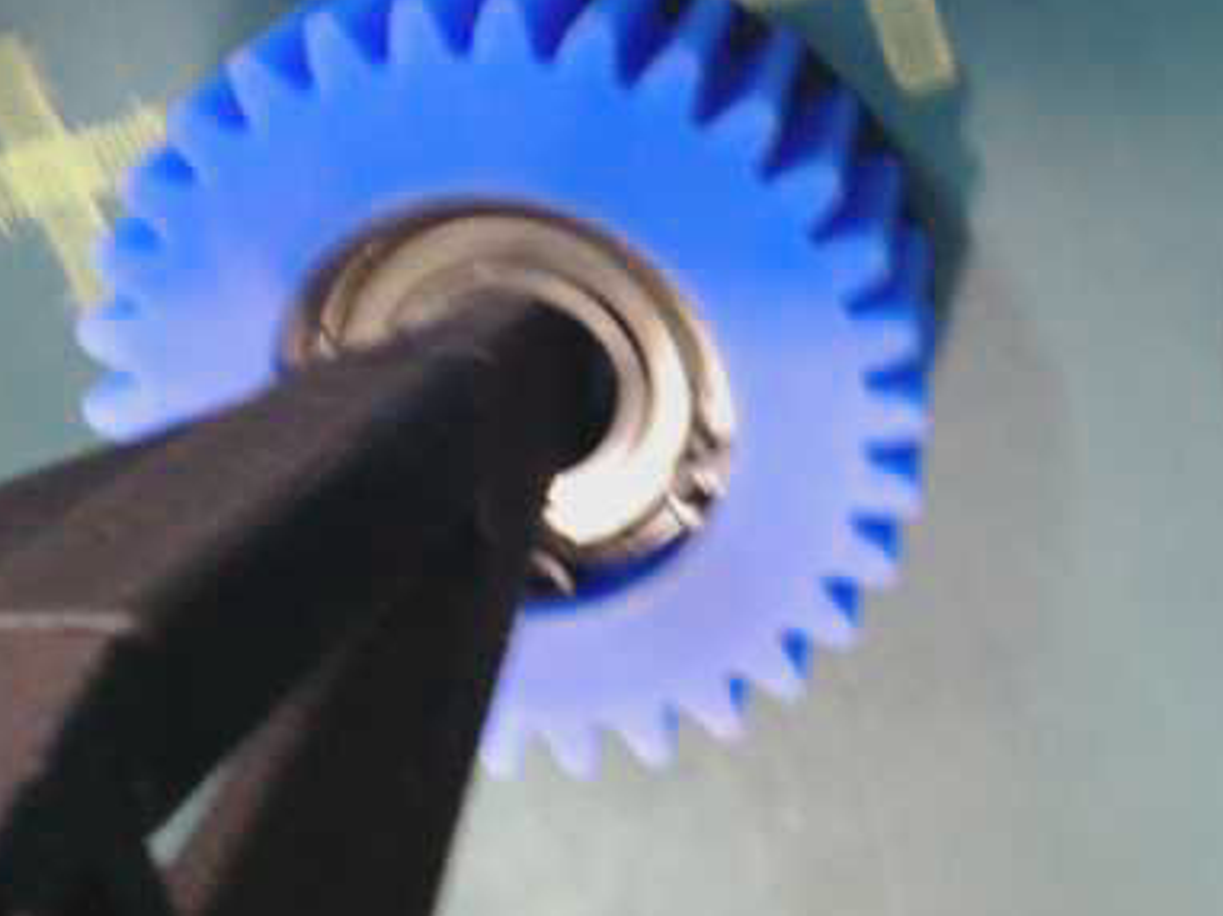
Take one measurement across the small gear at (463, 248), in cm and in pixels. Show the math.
True size ≈ 6.4 cm
Endpoints: (234, 51), (865, 594)
Size in pixels = √((865 − 234)² + (594 − 51)²) = 832 px
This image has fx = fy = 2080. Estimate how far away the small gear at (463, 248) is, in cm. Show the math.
Distance = focal length × true size ÷ size in pixels = 2080 × 6.4 ÷ 832 = 16.0 cm
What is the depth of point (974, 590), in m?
0.176
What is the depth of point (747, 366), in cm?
15.3
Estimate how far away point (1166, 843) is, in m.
0.185
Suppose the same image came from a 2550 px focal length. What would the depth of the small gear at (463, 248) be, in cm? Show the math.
Distance = focal length × true size ÷ size in pixels = 2550 × 6.4 ÷ 832 = 19.6 cm
